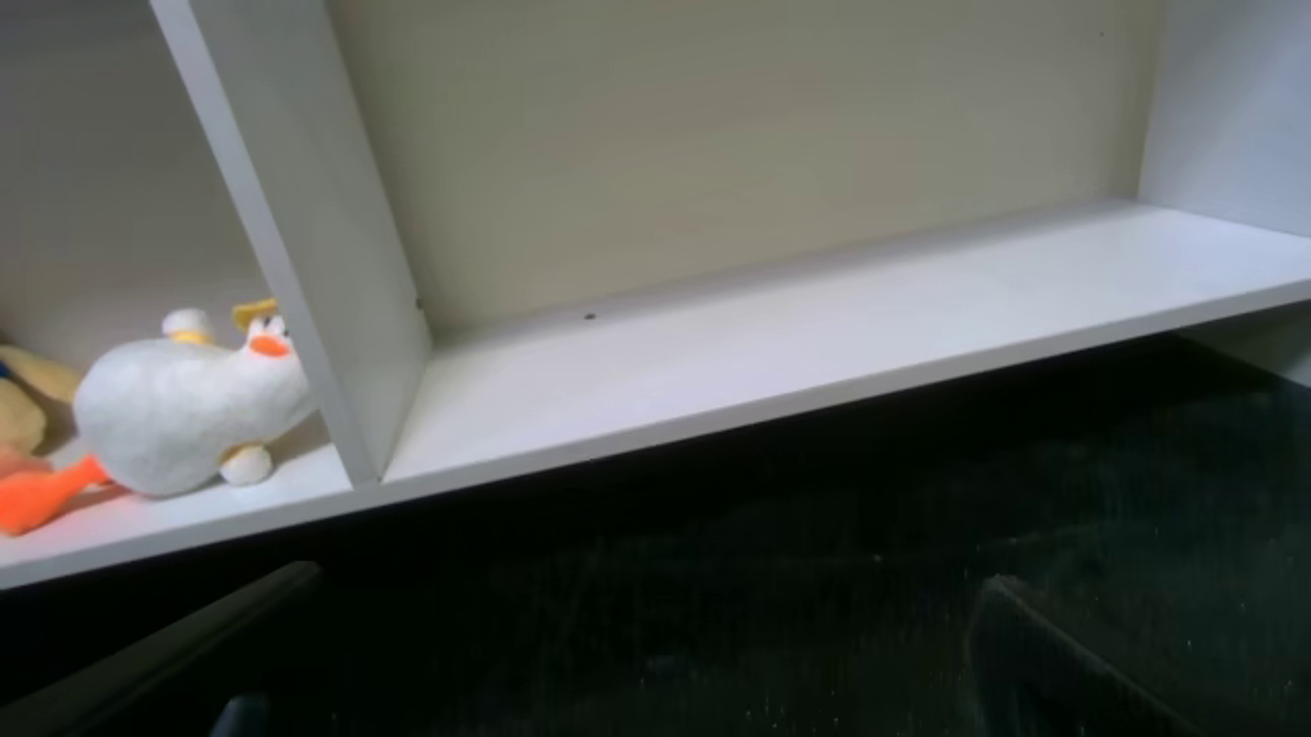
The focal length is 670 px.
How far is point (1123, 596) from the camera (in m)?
0.29
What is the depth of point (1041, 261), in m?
0.41
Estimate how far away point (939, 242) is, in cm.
47.6
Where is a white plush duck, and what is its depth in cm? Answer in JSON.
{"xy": [195, 410], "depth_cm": 30.9}
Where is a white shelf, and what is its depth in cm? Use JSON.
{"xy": [822, 351], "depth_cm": 35.3}
